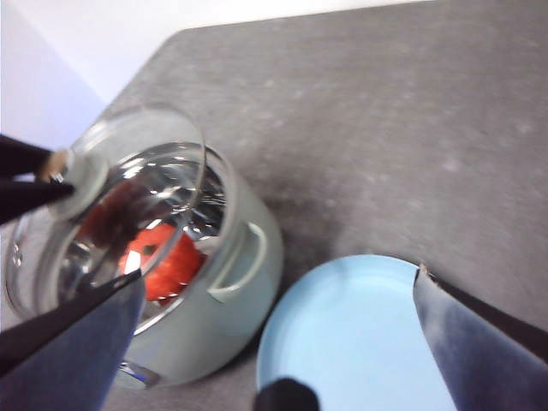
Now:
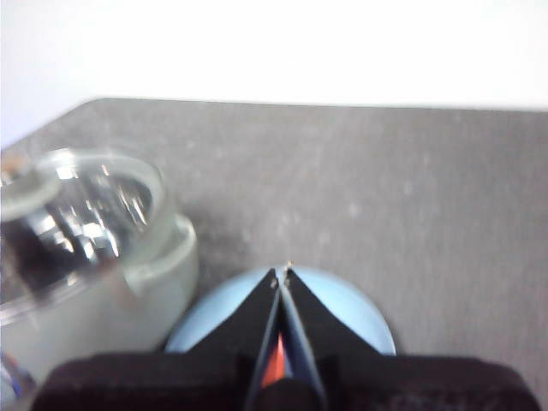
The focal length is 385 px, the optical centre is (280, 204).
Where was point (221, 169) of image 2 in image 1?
[301, 115]
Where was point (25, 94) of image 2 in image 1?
[115, 36]
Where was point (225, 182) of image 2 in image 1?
[306, 132]
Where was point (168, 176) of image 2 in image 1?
[250, 128]
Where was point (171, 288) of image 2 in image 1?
[255, 289]
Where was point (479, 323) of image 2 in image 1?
out of view
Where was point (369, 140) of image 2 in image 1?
[478, 52]
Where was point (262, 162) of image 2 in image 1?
[345, 100]
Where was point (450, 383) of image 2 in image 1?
on the gripper
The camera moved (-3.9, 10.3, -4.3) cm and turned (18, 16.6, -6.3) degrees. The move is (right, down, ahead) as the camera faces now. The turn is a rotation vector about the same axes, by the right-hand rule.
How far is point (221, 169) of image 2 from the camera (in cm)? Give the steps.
Match in image 1: (301, 115)
Lens distortion: small
Without the rotation = (301, 115) rotated by (-18, -16.6, 6.3) degrees = (191, 234)
Parallax in y = 234 - 169 = 65 px
Pixels from centre = 234 - 204 = 30 px
Depth = (focal length * move down - pixels from centre * move ahead) / parallax = (385 * 10.3 - 30 * (-4.3)) / 65 = (3965.5 - (-129)) / 65 = 4094.5 / 65 = 63.0 cm
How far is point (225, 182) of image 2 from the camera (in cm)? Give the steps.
Match in image 1: (306, 132)
Lens distortion: small
Without the rotation = (306, 132) rotated by (-18, -16.6, 6.3) degrees = (194, 251)
Parallax in y = 251 - 182 = 69 px
Pixels from centre = 251 - 204 = 47 px
Depth = (focal length * move down - pixels from centre * move ahead) / parallax = (385 * 10.3 - 47 * (-4.3)) / 69 = (3965.5 - (-202.1)) / 69 = 4167.6 / 69 = 60.4 cm
